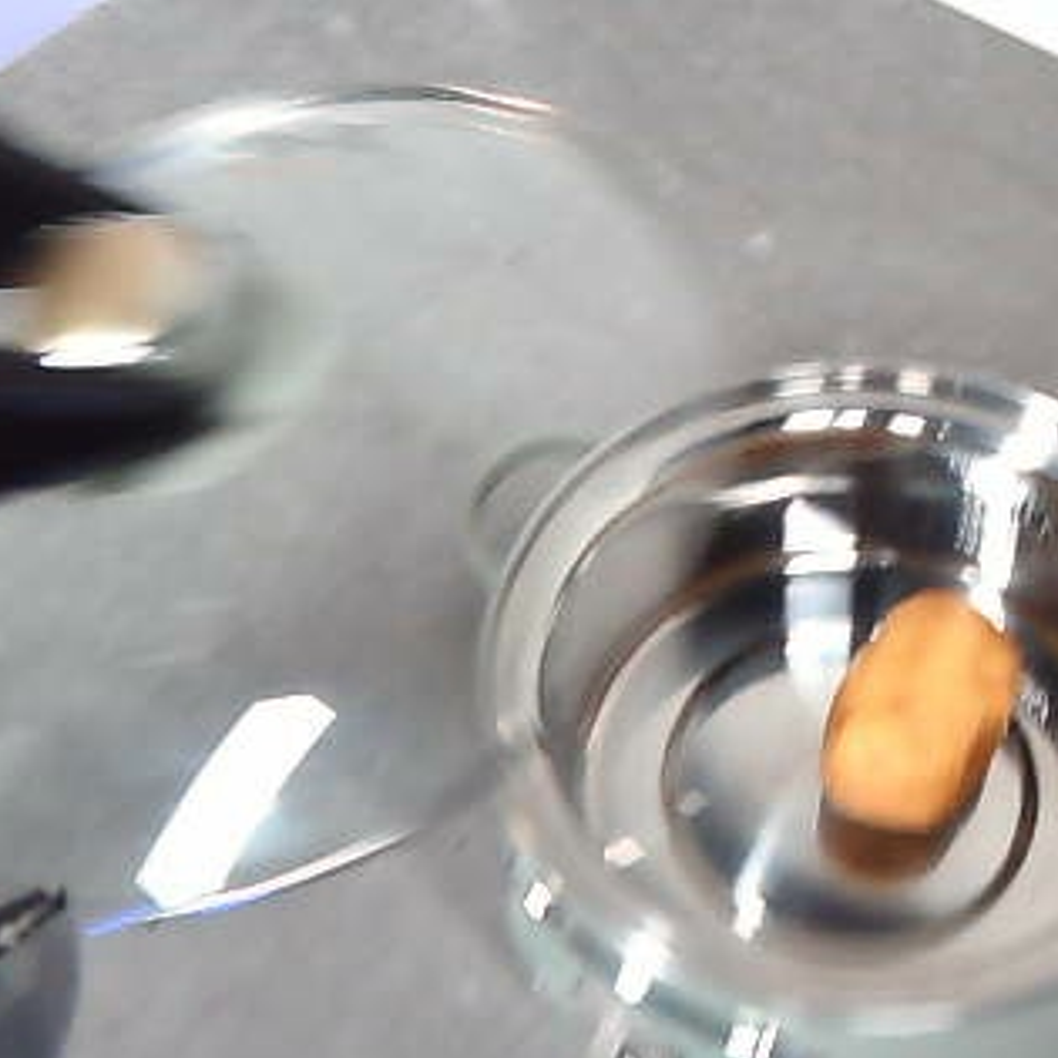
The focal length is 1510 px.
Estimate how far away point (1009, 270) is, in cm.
72.7
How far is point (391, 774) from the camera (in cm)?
61.2
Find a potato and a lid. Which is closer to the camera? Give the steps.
Potato: pixel (915, 717), depth ~ 49.2 cm
Lid: pixel (307, 478), depth ~ 69.6 cm
Depths: 49.2 < 69.6
Answer: potato
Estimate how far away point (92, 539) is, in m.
0.686
